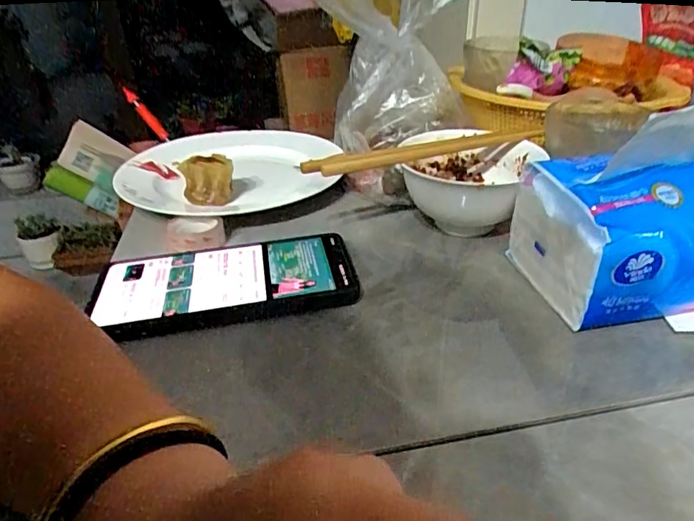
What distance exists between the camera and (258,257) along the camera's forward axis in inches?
13.79

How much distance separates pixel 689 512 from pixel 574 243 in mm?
143

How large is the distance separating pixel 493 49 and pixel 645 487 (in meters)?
0.447

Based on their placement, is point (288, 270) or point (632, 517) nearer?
point (632, 517)

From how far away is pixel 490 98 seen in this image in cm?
45.8

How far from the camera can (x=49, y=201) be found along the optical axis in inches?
64.45

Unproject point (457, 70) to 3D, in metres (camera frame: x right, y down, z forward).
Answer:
(0.124, -0.212, 0.543)

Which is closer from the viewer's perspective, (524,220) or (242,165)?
(524,220)

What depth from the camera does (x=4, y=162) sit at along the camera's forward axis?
5.122 ft

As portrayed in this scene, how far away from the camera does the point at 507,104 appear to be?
0.457 m

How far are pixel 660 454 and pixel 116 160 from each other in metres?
1.330

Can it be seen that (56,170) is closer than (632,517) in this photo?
No

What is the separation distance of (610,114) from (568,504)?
33.7cm

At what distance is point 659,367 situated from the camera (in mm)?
257

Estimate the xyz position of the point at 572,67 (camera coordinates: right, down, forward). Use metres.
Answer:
(0.215, -0.184, 0.455)

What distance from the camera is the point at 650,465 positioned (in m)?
0.211

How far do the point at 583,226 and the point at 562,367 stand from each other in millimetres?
79

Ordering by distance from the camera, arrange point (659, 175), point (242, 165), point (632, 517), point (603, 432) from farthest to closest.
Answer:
point (242, 165) > point (659, 175) > point (603, 432) > point (632, 517)

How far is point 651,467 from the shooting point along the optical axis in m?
0.210

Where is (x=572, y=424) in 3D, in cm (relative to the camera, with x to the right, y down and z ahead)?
(11.0, 8.0, 23.3)

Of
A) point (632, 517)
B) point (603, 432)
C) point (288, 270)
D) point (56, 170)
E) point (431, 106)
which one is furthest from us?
point (56, 170)

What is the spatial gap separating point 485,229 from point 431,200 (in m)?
0.057

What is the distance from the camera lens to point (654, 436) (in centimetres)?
22.3
